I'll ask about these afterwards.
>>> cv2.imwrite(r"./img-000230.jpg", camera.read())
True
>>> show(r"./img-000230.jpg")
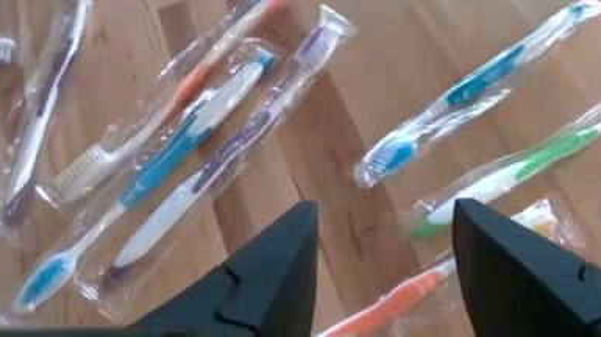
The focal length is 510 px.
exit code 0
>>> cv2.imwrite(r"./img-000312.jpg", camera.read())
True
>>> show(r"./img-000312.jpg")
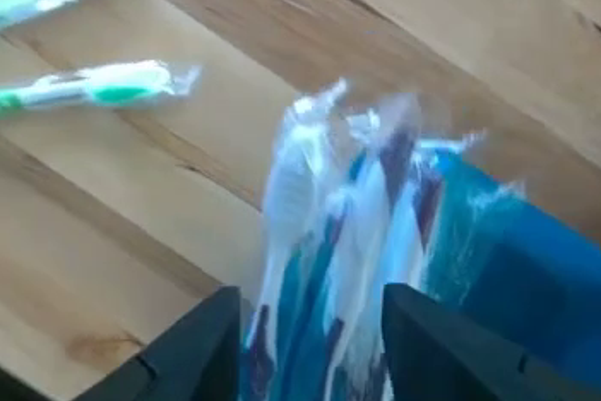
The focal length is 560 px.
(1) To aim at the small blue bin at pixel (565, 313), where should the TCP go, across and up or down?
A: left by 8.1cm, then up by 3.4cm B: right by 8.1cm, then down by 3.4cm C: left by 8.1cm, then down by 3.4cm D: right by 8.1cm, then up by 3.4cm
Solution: B: right by 8.1cm, then down by 3.4cm
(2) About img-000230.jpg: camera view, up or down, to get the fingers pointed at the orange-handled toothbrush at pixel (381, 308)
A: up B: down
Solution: B: down
